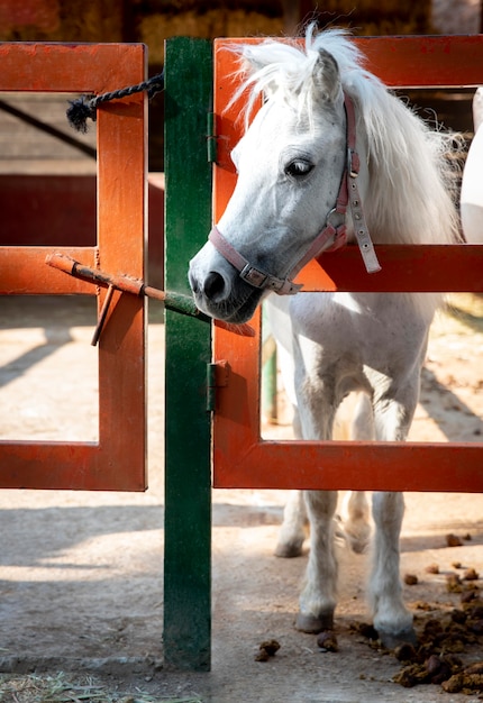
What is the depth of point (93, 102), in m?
4.383
